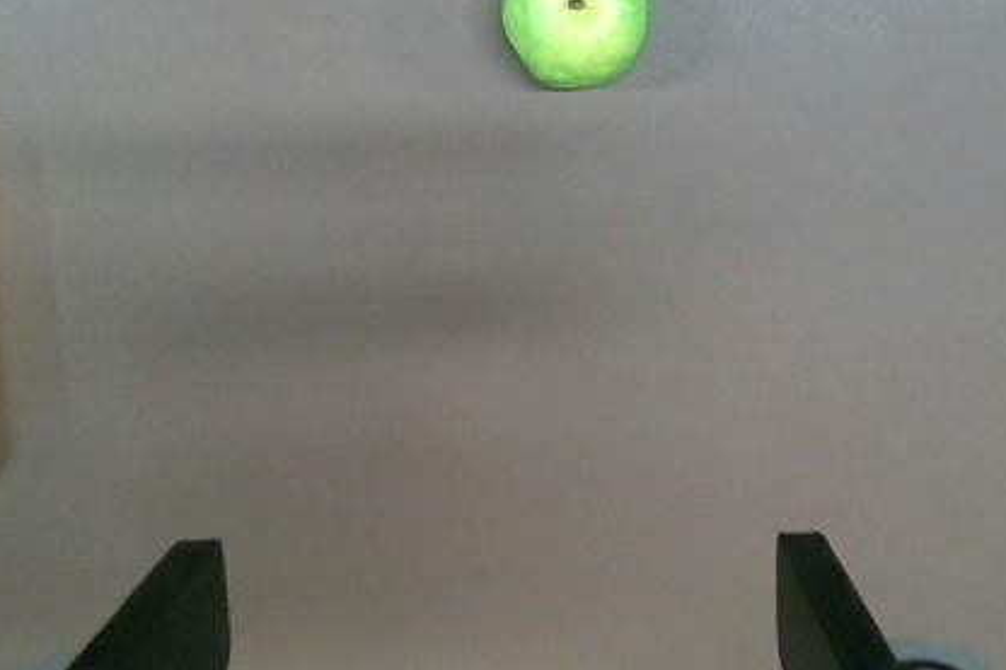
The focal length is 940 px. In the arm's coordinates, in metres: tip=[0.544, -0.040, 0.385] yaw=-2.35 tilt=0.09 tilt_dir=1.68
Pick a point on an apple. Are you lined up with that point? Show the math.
Apple: at (574, 13)
Going straight down, the gripper lands at: (578, 189)
Gap right in the picture ≈ 0.001 m
Gap up in the picture ≈ 0.098 m
Picture right, in the arm's axes = (cos(yaw), sin(yaw)) = (cos(-2.35), sin(-2.35)) = (-0.703, -0.711)
Picture up, in the arm's axes = (-sin(yaw), cos(yaw)) = (0.711, -0.703)
Move = gap right × picture right + gap up × picture up = 0.001 × (-0.703, -0.711) + 0.098 × (0.711, -0.703) = (0.069, -0.070) m
New position = tip + move = (0.544, -0.040) + (0.069, -0.070) = (0.613, -0.110) m
Length of the move = √(0.069² + (-0.070)²) = 0.098 m
Lined up (within 0.02 m)? 0.098 ≥ 0.02, so no
